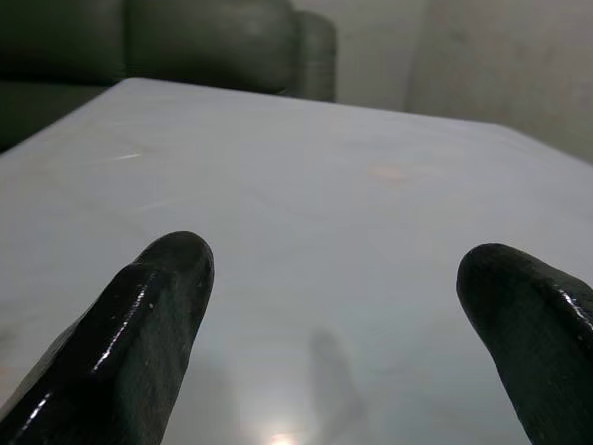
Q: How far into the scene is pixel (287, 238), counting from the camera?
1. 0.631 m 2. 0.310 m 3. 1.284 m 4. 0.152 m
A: 2.
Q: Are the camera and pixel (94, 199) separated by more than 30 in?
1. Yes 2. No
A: 2.
